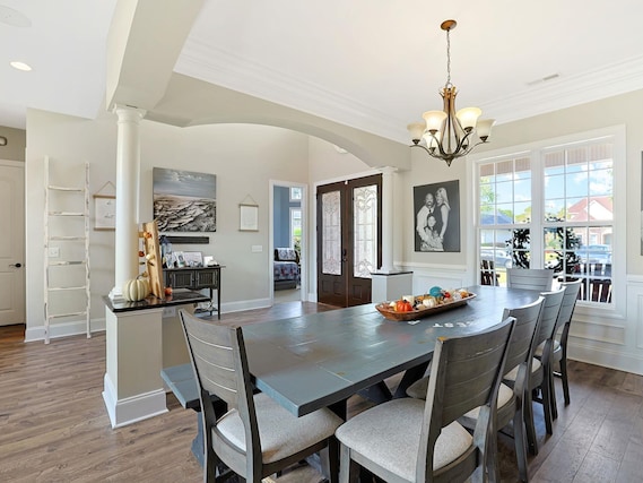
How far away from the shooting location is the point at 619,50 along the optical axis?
110 inches

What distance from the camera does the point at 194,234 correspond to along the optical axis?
5.47m

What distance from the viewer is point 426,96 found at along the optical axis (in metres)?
3.71

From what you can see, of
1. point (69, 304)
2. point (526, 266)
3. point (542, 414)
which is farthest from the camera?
point (69, 304)

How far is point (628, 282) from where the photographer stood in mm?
3108

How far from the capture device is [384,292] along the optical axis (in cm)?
457

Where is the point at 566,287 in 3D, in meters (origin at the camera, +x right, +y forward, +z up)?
(1.72, 2.28, -0.32)

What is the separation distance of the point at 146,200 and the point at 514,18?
4.95 m

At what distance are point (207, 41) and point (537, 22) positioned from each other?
98.9 inches

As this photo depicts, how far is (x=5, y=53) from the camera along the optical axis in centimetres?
286

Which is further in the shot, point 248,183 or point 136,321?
point 248,183

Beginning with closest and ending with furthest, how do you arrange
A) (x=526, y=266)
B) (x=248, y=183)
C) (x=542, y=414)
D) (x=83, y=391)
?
(x=542, y=414), (x=83, y=391), (x=526, y=266), (x=248, y=183)

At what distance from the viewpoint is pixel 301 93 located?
11.4ft

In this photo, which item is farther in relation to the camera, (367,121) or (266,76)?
(367,121)

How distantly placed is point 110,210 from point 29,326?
1.69m

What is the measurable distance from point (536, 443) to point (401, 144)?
382cm

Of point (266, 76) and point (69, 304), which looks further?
point (69, 304)

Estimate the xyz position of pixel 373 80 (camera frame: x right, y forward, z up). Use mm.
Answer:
(530, 3366, 1621)

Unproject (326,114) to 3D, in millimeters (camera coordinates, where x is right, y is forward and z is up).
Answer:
(57, 3774, 1425)

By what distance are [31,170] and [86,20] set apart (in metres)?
2.77

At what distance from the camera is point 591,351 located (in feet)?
10.9

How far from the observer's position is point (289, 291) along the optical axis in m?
7.91

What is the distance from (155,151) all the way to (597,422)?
232 inches
